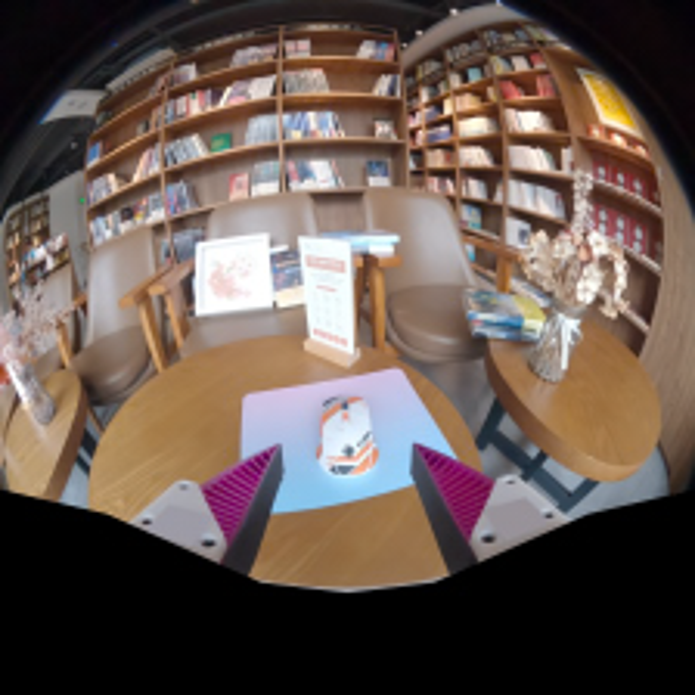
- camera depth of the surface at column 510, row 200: 174.3 cm
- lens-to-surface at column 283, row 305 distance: 90.6 cm
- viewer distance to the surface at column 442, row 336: 72.7 cm
